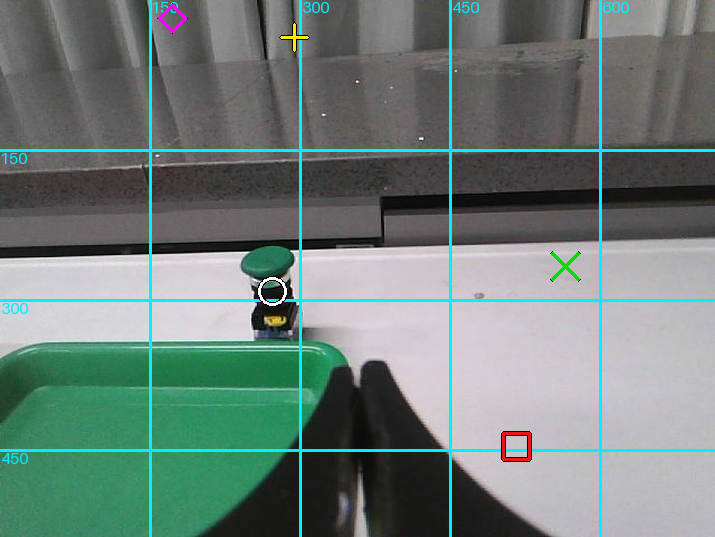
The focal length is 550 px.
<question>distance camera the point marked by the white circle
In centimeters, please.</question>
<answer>38.6 centimetres</answer>
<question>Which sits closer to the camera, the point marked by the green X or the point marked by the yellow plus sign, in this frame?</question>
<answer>the point marked by the green X</answer>
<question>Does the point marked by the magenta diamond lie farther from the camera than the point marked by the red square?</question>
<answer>yes</answer>
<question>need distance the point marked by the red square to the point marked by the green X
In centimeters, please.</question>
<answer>22.2 centimetres</answer>
